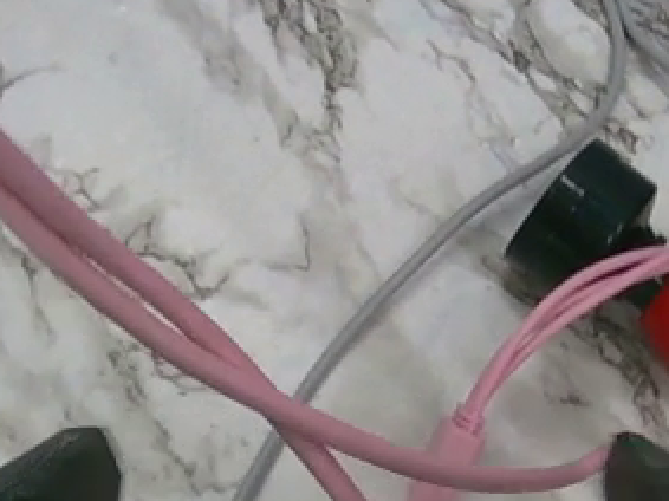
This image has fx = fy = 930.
Please tell me the depth of the spot at pixel (443, 211) as seen from the camera. (in millimetres) Leave out the unit.
275
Please tell me the depth of the spot at pixel (497, 1) as seen from the camera. (in millimetres) Leave out the unit.
309
Please tell me the depth of the spot at pixel (121, 29) as seen from the camera. (in millimetres) Leave out the unit.
304
Please tell me the depth of the spot at pixel (403, 336) as seen from the camera. (in millimetres) Leave out the unit.
258
Please tell me the depth of the spot at pixel (20, 114) as seen from the camera. (in millimetres) Leave out the unit.
291
Please tell me the depth of the spot at pixel (535, 168) as seen from the camera. (in millimetres) Leave out the unit.
279
Estimate depth: the spot at pixel (440, 431). (in millimetres) Leave out the unit.
241
